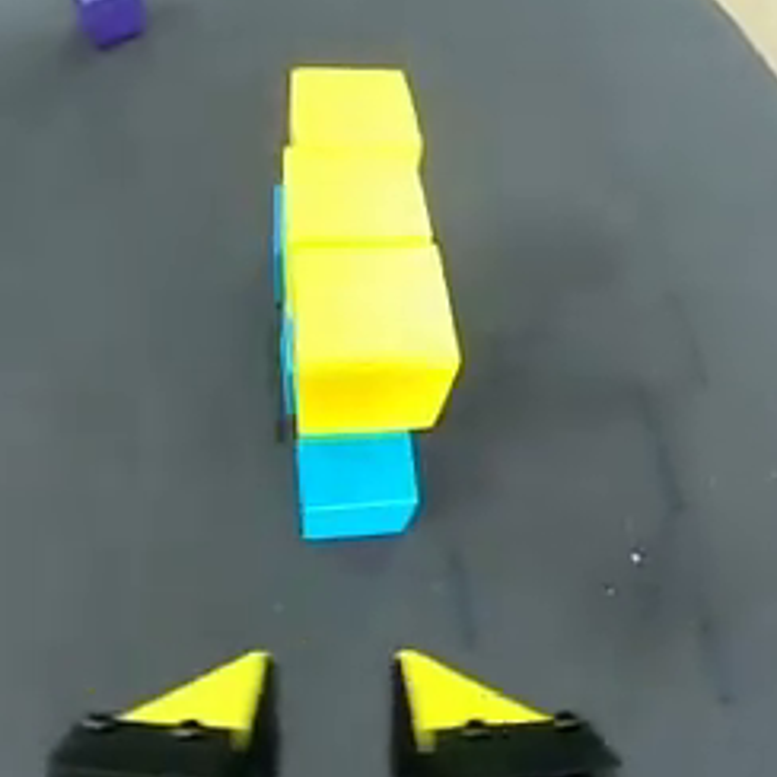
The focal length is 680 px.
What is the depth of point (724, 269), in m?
0.263
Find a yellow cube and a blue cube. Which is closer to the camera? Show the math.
Yellow cube: at (377, 335), depth ≈ 12.6 cm
Blue cube: at (355, 479), depth ≈ 17.6 cm
Depths: 12.6 < 17.6
Closer: yellow cube
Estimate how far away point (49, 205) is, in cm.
24.4
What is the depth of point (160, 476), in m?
0.202
